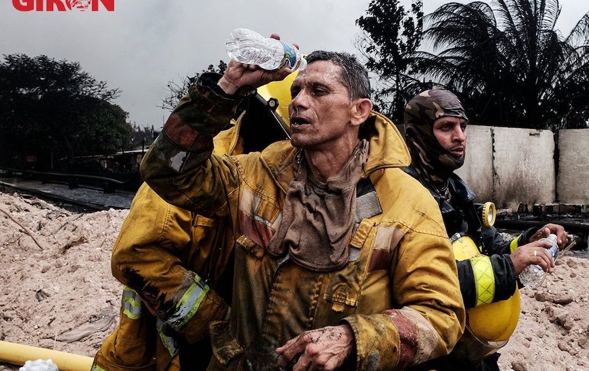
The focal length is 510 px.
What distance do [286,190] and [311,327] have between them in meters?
0.52

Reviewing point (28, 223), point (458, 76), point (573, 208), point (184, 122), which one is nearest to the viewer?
point (184, 122)

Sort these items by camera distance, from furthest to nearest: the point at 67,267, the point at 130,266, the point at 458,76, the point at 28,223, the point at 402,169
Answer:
the point at 458,76, the point at 28,223, the point at 67,267, the point at 402,169, the point at 130,266

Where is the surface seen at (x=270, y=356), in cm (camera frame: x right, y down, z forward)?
(-9, 63, 187)

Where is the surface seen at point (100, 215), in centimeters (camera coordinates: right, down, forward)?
(-307, 48, 804)

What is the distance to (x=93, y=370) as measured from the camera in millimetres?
2578

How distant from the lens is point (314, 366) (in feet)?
5.01

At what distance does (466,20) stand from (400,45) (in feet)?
8.67

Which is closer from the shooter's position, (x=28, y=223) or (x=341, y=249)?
(x=341, y=249)

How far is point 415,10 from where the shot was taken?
20781 mm

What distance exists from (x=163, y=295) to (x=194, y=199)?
59 cm

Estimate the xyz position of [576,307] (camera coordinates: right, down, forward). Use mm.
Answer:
(2838, 1231, 5133)

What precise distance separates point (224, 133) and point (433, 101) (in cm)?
133

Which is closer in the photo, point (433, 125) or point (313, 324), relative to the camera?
point (313, 324)

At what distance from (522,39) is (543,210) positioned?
8993 mm

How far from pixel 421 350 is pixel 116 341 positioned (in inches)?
61.5

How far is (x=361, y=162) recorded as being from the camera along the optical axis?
1.97m

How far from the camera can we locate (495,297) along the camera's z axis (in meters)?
2.42

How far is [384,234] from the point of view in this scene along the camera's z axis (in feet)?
5.98

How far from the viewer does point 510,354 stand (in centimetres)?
464

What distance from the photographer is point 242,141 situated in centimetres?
273

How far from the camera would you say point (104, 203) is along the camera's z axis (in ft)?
47.9
